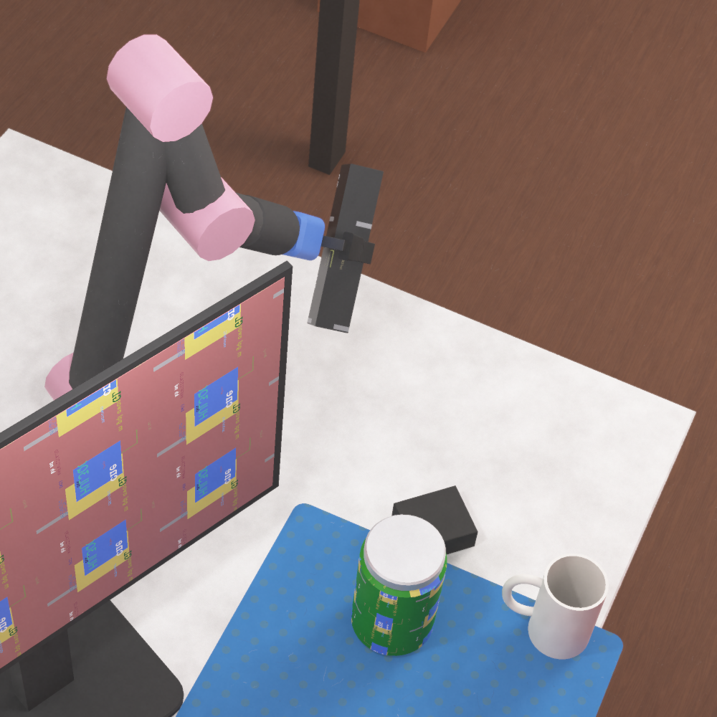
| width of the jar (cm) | 8 |
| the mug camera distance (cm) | 172 |
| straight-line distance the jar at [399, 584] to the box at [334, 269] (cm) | 41 |
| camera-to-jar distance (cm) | 165 |
